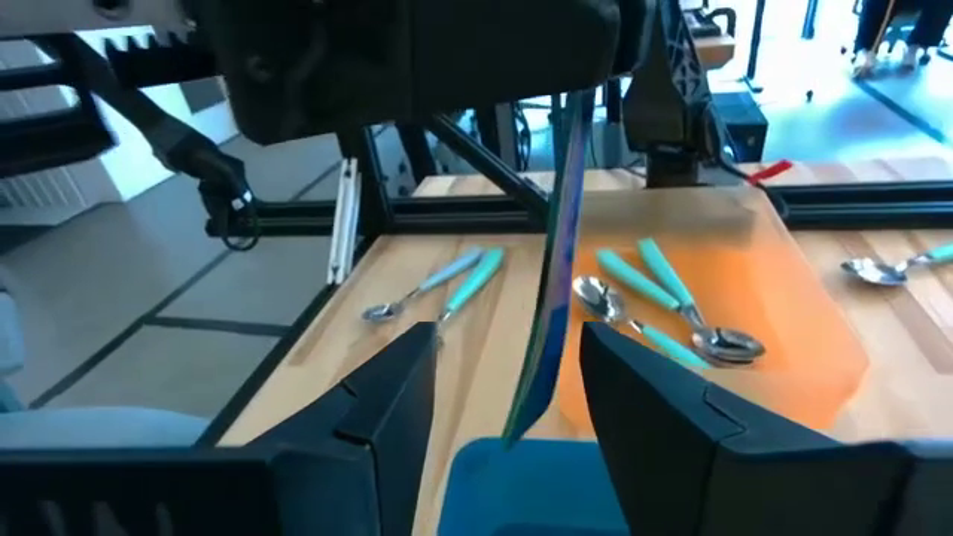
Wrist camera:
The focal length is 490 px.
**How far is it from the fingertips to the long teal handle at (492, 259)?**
The long teal handle at (492, 259) is 41.0 cm away.

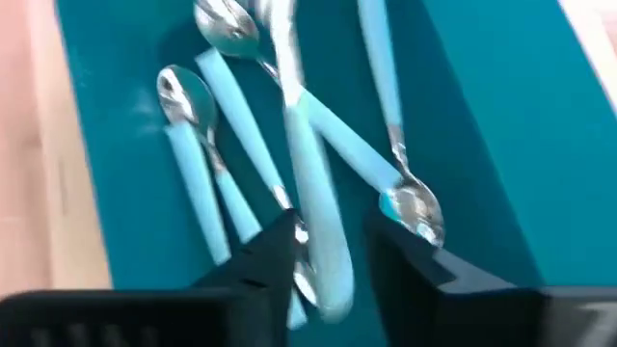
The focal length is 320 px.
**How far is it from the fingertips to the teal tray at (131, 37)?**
The teal tray at (131, 37) is 15.4 cm away.

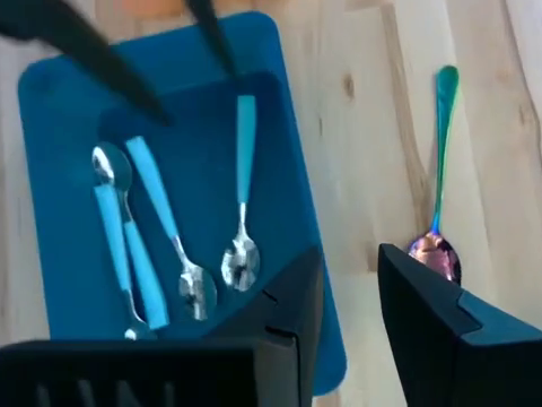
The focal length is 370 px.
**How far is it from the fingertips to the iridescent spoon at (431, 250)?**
The iridescent spoon at (431, 250) is 18.5 cm away.

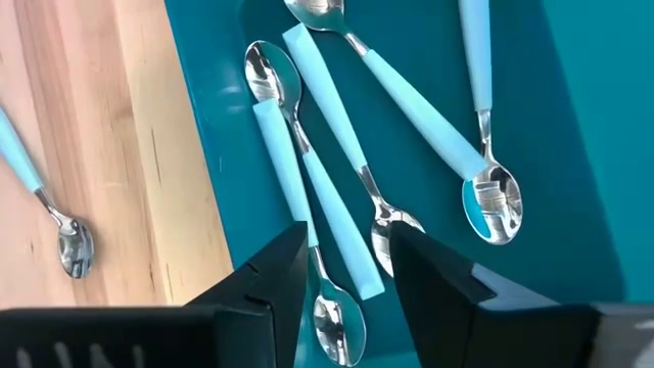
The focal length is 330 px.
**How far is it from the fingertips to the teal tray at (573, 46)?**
The teal tray at (573, 46) is 15.8 cm away.

